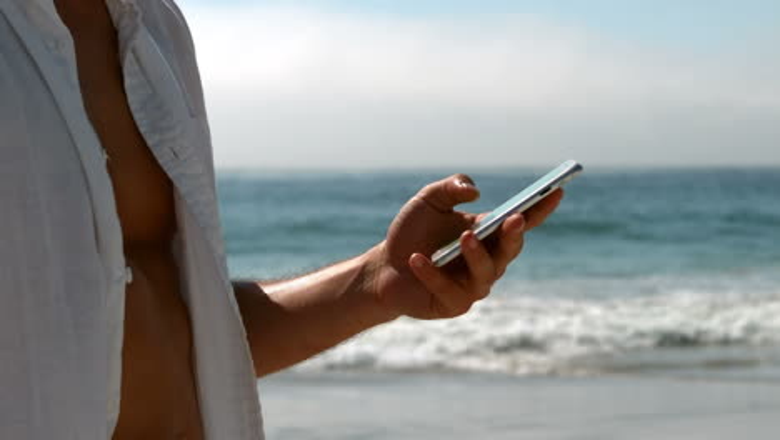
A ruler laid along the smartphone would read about 0.14 m.
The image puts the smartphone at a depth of 1.59 m.
